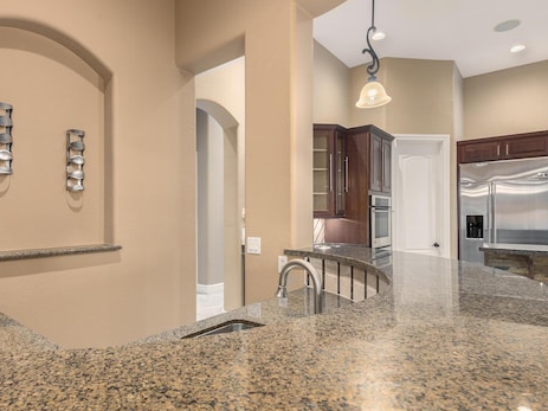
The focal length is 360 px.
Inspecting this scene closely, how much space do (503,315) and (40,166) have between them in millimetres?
2305

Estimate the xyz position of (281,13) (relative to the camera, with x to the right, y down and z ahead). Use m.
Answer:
(0.03, -1.14, 2.20)

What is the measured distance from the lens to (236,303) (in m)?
4.32

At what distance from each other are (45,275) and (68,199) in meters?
0.49

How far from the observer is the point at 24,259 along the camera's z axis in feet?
6.17

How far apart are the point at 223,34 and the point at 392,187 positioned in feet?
11.2

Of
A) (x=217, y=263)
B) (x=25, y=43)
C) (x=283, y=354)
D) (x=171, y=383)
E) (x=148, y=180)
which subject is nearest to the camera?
(x=171, y=383)

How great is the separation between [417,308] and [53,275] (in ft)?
6.55

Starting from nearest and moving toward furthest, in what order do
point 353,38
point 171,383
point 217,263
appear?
1. point 171,383
2. point 353,38
3. point 217,263

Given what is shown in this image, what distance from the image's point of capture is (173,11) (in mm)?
2844

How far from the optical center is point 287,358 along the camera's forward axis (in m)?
0.58

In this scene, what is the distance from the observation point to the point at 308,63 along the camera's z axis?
2306mm

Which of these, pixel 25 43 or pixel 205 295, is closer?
pixel 25 43

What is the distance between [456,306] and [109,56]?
2.44 meters

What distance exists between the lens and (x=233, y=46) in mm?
2536

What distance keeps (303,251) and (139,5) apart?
6.95ft

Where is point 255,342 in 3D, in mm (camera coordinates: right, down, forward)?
(-36, 246, 638)

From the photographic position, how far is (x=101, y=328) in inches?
87.9

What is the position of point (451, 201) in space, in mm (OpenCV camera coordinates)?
(2564, -44, 5515)

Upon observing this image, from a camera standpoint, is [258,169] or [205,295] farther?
[205,295]

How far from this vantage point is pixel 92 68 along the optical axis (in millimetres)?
2350

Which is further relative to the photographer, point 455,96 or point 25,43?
point 455,96

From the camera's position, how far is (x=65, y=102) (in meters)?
2.20
